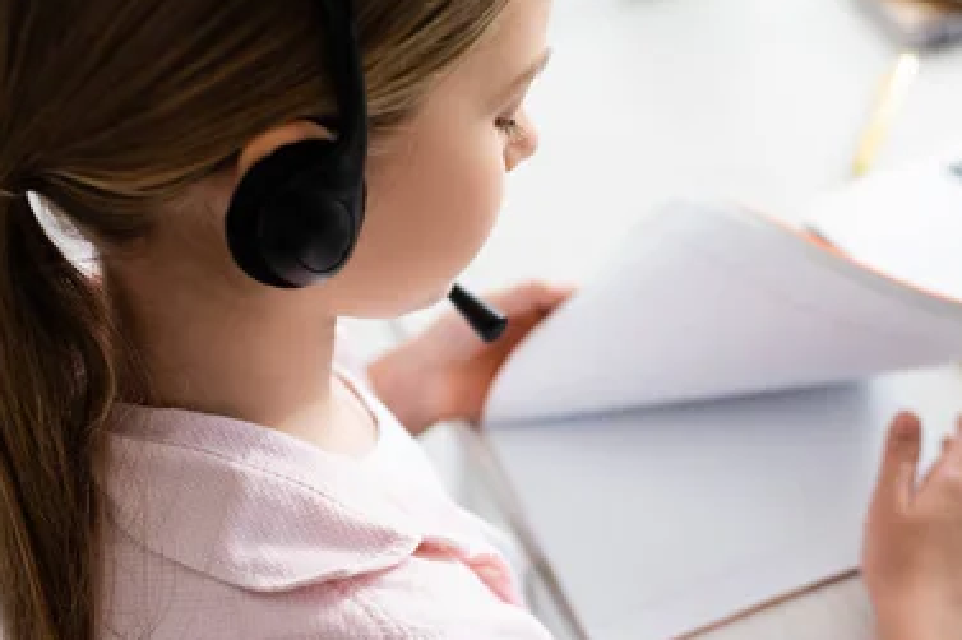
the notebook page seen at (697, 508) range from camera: 87.6 cm
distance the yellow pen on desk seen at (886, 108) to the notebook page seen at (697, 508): 34.4 cm
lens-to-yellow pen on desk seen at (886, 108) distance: 111.6 cm
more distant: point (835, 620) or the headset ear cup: point (835, 620)
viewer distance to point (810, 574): 84.8 cm
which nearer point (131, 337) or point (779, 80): point (131, 337)
